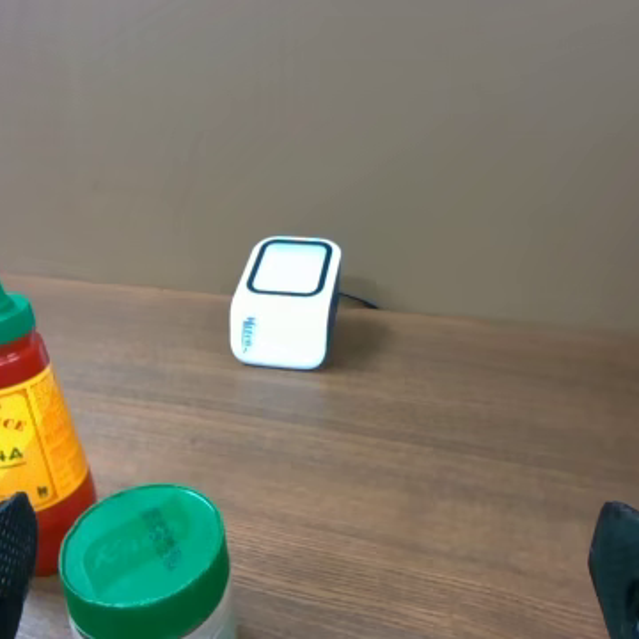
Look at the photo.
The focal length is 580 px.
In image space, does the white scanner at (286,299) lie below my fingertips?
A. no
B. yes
A
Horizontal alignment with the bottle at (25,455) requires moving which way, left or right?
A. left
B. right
A
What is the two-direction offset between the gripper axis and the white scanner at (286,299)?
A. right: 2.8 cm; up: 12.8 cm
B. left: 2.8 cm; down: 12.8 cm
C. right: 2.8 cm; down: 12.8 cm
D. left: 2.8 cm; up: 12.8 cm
B
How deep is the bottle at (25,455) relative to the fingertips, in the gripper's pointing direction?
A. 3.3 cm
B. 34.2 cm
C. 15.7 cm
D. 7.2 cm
C
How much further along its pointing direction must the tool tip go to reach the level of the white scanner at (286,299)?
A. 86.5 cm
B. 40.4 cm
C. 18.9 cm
B
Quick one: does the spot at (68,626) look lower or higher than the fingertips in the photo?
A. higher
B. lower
B
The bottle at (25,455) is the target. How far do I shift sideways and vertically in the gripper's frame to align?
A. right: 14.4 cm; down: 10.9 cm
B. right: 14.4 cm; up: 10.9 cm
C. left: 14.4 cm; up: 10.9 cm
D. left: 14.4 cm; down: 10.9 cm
D
